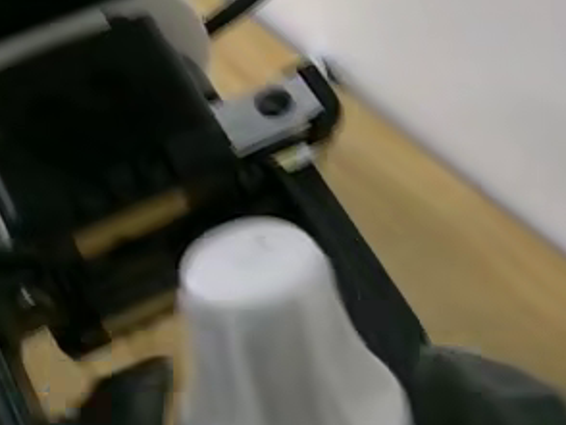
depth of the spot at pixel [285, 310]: 8.0 cm.
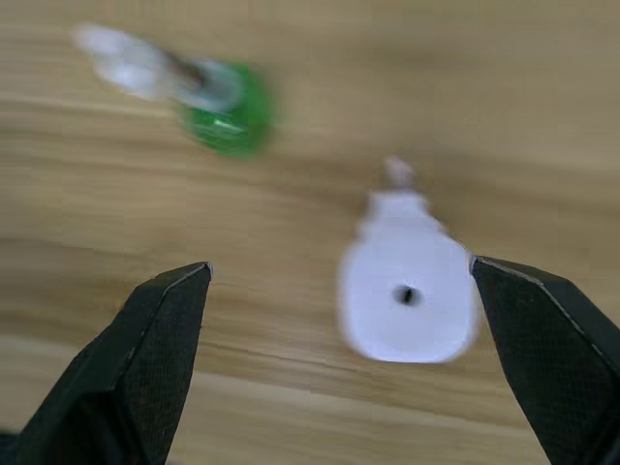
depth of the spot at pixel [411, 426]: 20.3 cm.
